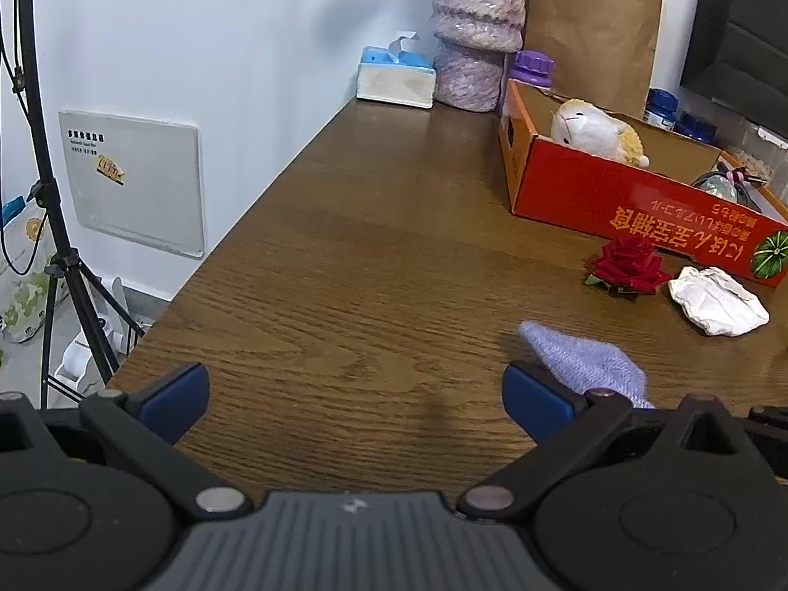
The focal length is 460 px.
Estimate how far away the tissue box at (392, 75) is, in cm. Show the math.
Actual size: about 9.9 cm
Edge pixels: (358, 71), (435, 82)
Apparent size = sqrt((435 - 358)^2 + (82 - 71)^2) = 78 px
Distance from the camera = focal length * actual size / apparent size = 460 * 9.9 / 78 = 58.4 cm
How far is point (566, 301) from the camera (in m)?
0.280
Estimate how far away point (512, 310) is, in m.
0.268
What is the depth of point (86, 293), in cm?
69.9
